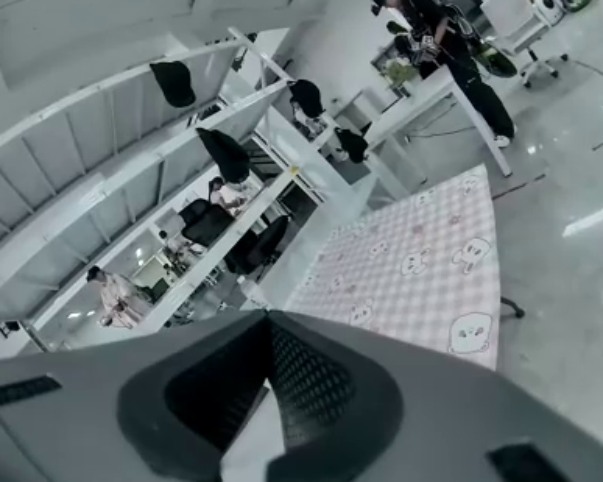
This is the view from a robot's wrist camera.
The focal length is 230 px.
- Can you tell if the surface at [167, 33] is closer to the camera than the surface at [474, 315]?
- no
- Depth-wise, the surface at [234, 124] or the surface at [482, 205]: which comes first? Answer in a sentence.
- Looking at the surface at [234, 124] and the surface at [482, 205], the camera sits closer to the surface at [482, 205].
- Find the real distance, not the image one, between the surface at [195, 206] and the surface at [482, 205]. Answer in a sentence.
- The real-world distance between the surface at [195, 206] and the surface at [482, 205] is approximately 206.7 cm.
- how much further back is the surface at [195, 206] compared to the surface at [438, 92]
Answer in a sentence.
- With the surface at [438, 92] set to zero depth, the surface at [195, 206] sits at 91.1 cm.
